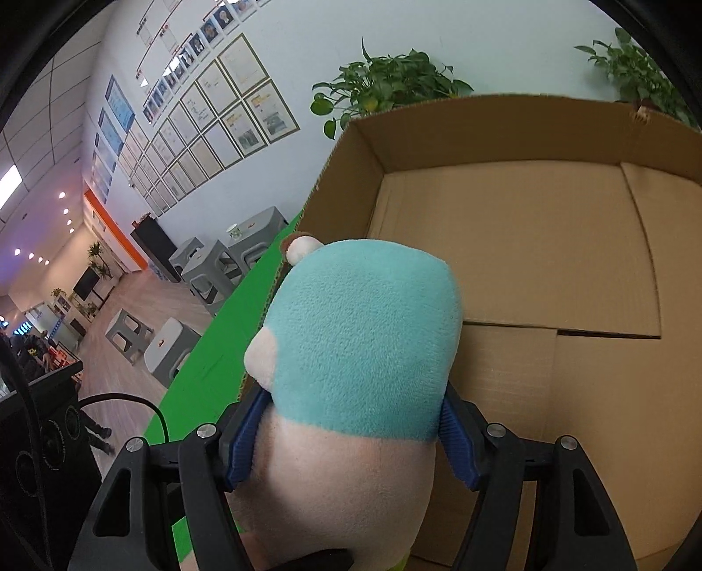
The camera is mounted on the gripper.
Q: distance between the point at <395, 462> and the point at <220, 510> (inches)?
around 2.2 inches
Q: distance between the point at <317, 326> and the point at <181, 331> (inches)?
around 68.4 inches
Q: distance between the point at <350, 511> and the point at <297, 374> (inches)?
around 1.9 inches
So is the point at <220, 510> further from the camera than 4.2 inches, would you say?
no
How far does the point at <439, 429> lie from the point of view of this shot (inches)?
around 3.7 inches
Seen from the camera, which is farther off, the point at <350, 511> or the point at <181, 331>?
the point at <181, 331>
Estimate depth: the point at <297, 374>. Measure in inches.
around 3.3 inches
